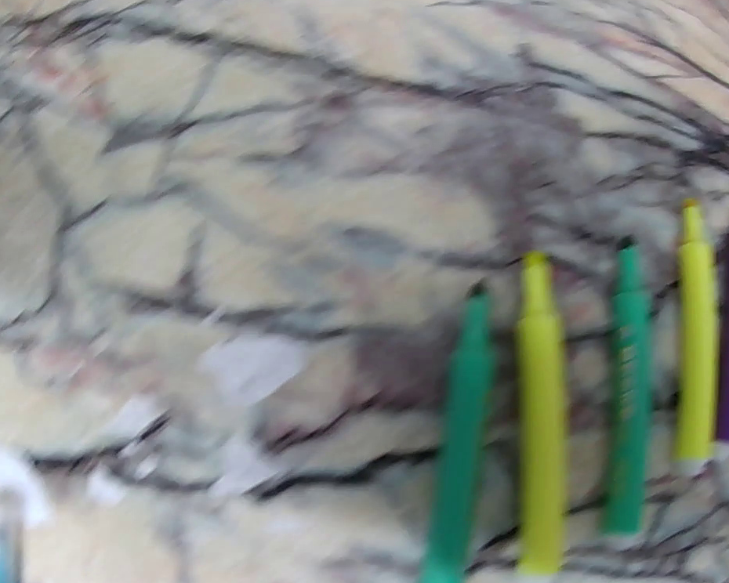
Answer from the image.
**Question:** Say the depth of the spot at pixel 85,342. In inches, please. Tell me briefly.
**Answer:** From the viewpoint of this photo, the spot at pixel 85,342 is 7.3in away.

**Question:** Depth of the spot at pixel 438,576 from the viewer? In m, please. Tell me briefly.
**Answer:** Measured from the camera, the spot at pixel 438,576 is 0.156m away.

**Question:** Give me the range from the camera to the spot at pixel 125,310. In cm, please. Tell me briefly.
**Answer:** From the lens, the spot at pixel 125,310 is about 19.0cm away.

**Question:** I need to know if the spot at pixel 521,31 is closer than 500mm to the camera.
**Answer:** yes

